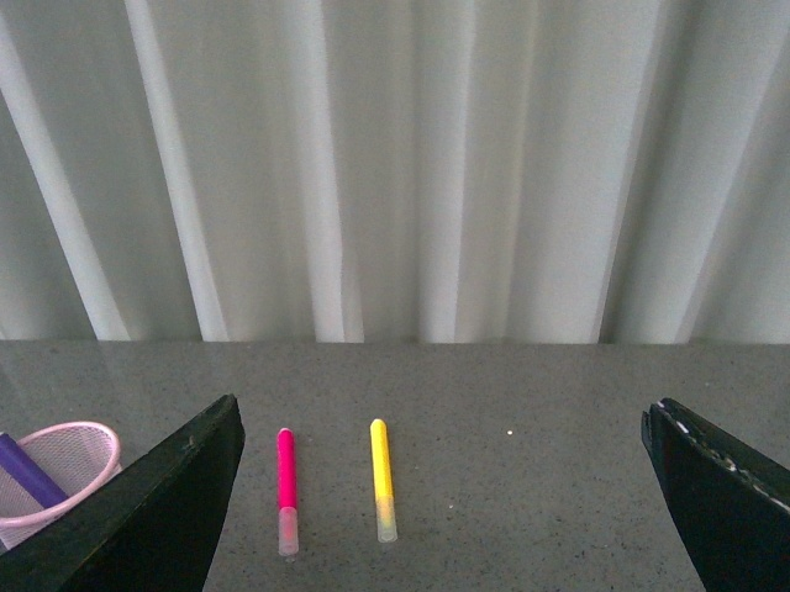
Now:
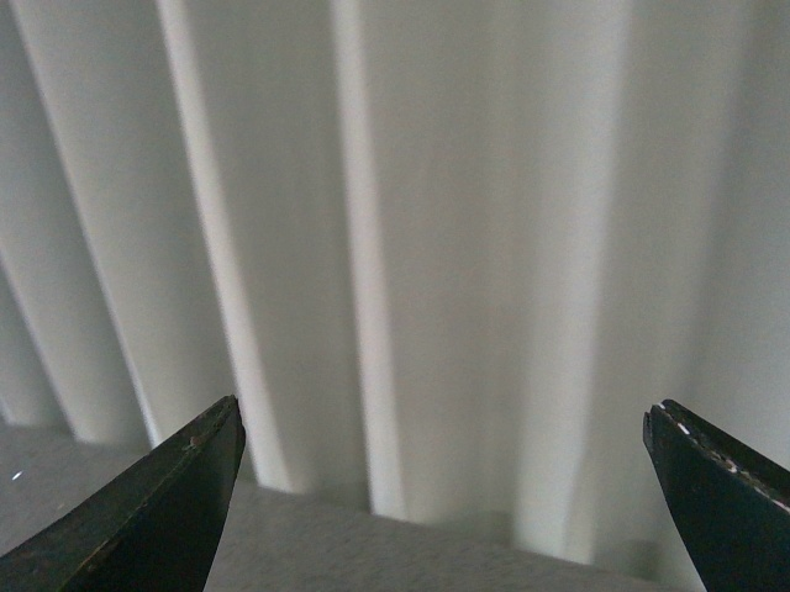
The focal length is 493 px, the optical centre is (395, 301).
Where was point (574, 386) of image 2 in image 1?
[328, 198]
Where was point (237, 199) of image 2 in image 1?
[36, 58]
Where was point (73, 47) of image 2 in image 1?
out of view
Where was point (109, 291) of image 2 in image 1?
out of view
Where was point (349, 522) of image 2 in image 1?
[180, 345]
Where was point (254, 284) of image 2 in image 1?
[65, 139]
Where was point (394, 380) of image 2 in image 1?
[199, 211]
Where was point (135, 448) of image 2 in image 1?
out of view
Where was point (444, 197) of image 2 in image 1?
[219, 59]
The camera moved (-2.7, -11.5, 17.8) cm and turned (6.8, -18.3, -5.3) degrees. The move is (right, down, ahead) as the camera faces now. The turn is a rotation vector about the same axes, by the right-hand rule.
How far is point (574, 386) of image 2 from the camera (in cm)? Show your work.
In image 1: (328, 198)
Lens distortion: small
Corrected for the turn = (328, 198) rotated by (-6.8, 18.3, 5.3) degrees = (494, 259)
Disparity in y = 259 − 386 = -127 px
Pixels from centre = 259 − 301 = -42 px
Depth = (focal length × move down − pixels from centre × move ahead) ÷ disparity = (493 × (-11.5) − (-42) × 17.8) ÷ (-127) = (-5669.5 − (-747.6)) ÷ (-127) = -4921.9 ÷ (-127) = 38.8 cm
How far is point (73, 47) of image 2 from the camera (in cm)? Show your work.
In image 1: out of view, so can't triangulate
Depth ≈ 40.8 cm
